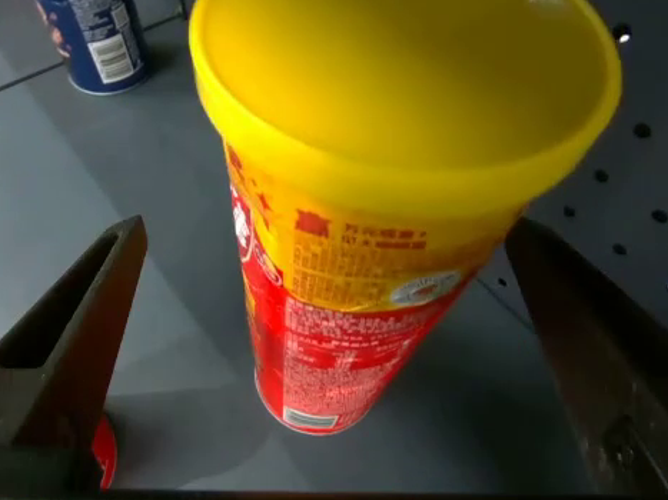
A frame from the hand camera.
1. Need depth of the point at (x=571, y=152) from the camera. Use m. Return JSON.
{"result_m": 0.078}
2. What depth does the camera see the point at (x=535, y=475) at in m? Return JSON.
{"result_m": 0.254}
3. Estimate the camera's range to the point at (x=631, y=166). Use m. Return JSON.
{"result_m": 0.218}
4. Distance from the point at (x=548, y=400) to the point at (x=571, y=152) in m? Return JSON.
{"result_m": 0.234}
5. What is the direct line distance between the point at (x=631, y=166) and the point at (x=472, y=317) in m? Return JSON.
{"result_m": 0.119}
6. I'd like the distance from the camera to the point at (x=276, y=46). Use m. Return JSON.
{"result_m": 0.081}
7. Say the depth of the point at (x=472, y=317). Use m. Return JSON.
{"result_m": 0.297}
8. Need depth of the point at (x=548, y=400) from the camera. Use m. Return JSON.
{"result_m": 0.275}
